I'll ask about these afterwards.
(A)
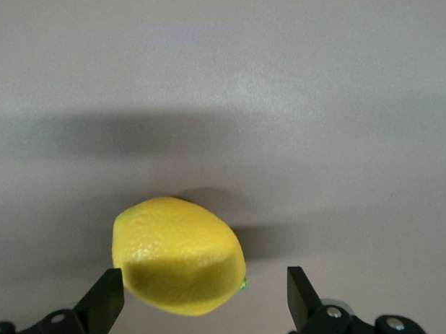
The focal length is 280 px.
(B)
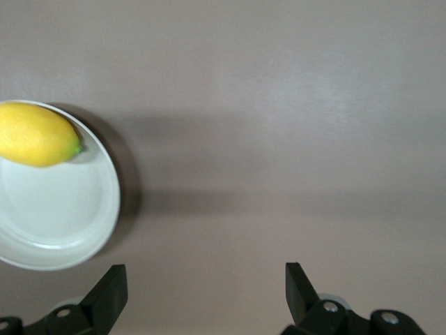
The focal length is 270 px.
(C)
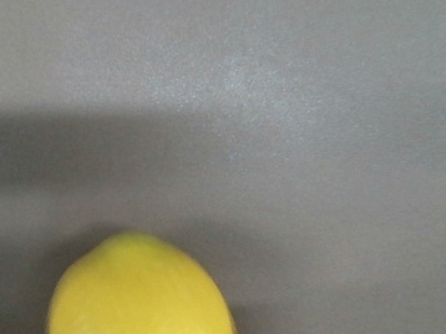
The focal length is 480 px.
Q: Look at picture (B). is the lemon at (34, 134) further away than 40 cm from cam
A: no
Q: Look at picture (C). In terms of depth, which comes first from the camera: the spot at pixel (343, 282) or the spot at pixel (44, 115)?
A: the spot at pixel (44, 115)
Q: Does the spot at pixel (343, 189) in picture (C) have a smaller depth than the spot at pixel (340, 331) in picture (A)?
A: no
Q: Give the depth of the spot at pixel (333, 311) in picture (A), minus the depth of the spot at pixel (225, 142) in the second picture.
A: -22.0 cm
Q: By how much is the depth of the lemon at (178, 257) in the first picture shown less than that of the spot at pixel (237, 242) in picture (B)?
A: 20.0 cm
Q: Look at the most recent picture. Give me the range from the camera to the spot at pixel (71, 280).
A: 14.4 cm
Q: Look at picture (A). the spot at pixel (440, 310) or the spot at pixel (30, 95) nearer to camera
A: the spot at pixel (30, 95)
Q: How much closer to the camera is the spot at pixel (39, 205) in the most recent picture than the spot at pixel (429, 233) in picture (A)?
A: 3.4 cm
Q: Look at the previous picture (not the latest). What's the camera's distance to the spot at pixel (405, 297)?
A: 36.1 cm
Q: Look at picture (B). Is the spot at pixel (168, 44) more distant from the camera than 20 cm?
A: yes
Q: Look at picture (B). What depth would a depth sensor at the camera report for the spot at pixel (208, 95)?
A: 31.1 cm
